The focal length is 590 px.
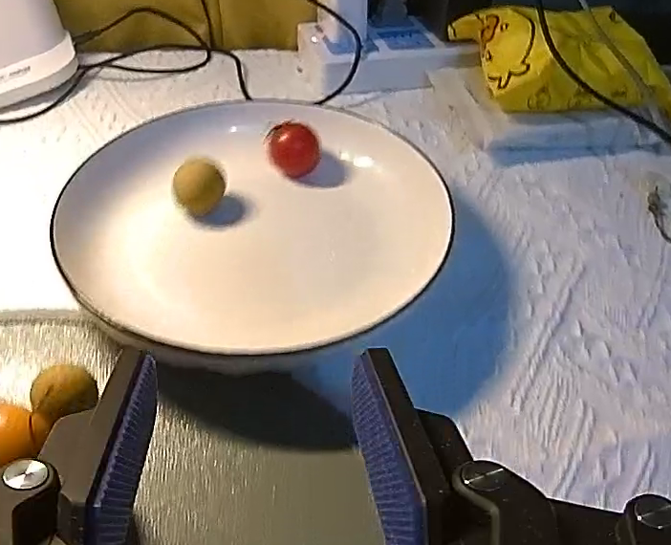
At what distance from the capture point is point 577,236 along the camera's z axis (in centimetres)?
28.8

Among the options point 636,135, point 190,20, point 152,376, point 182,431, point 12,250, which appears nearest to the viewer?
point 152,376

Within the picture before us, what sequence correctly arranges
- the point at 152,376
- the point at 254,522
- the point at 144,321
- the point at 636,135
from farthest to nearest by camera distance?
the point at 636,135
the point at 144,321
the point at 254,522
the point at 152,376

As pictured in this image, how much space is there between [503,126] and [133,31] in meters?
0.299

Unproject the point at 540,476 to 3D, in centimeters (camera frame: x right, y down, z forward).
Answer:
(7.6, 7.5, 19.7)

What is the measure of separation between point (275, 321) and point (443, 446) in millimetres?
150

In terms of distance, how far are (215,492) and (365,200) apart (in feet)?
0.527

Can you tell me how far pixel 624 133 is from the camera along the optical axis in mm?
341

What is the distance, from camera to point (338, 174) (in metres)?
0.303

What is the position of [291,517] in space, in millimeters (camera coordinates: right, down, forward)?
(-13, 81, 183)

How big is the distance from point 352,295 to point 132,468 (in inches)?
6.48

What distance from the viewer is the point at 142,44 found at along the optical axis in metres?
0.433

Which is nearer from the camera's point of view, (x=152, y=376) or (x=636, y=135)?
(x=152, y=376)

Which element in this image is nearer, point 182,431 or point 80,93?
point 182,431

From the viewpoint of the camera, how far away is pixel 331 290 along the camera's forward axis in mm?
253

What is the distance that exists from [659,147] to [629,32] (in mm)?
79

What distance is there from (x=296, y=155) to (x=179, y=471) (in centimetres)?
16.7

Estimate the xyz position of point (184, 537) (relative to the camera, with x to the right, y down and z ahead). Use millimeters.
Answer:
(-46, 87, 174)

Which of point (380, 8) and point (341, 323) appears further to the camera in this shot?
point (380, 8)

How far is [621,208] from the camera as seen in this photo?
30.6 centimetres

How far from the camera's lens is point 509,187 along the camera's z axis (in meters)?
0.316

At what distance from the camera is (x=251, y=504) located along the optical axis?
7.28 inches

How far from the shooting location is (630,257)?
278mm
